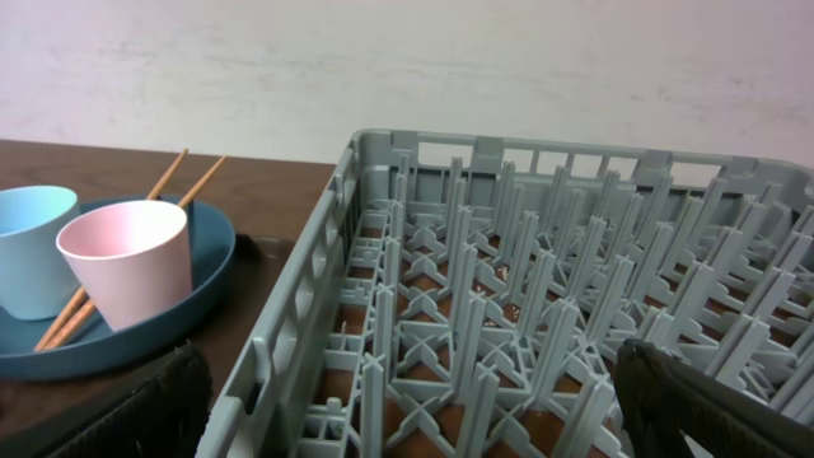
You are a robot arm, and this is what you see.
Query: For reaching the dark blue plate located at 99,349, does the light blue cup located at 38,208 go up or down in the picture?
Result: down
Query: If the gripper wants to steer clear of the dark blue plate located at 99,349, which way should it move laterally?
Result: right
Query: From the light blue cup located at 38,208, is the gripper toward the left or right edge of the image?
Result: right
